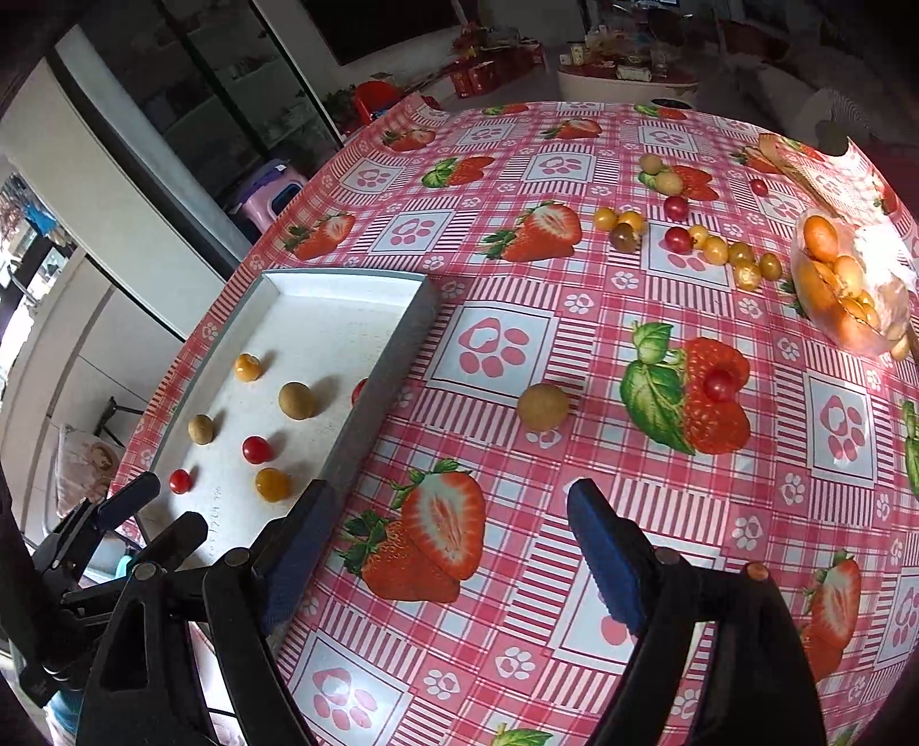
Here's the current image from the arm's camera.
To nest the loose longan onto the red tomato @ column 719, row 383, which horizontal direction must the loose longan move as the camera sees it: left or right?
=> right
If crop_x is updated from the loose longan's center x to the red tomato @ column 719, row 383's center x, does the crop move toward the left or right?
=> right
